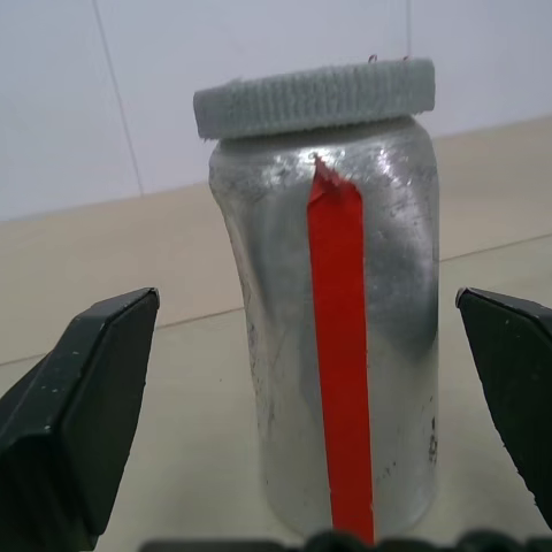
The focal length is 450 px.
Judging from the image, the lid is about 1.8 inches long.
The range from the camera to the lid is 3.0 inches.
